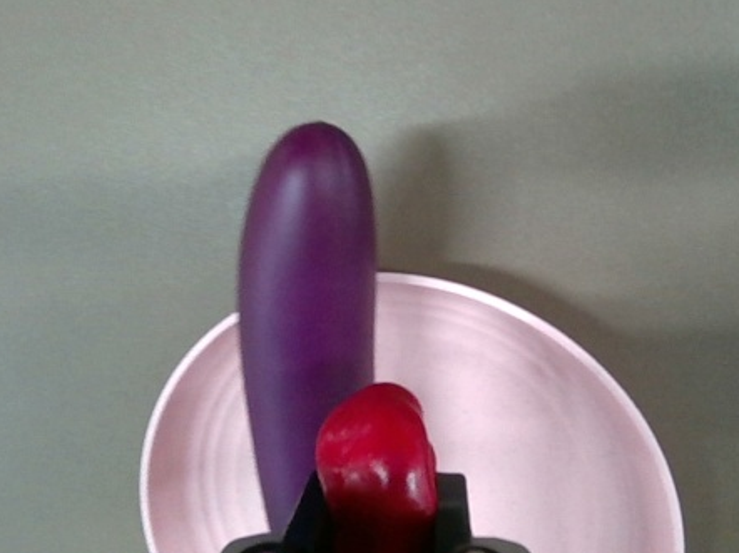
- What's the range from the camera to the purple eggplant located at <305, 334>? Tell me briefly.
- 18.1 centimetres from the camera.
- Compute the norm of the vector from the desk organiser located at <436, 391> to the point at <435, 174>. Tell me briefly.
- I can't see the desk organiser here.
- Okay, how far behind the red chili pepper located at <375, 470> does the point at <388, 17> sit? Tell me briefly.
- The point at <388, 17> sits 8.6 centimetres further back.
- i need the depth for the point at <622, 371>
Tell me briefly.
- Around 22.2 centimetres.
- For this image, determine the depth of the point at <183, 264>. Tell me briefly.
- About 26.0 centimetres.
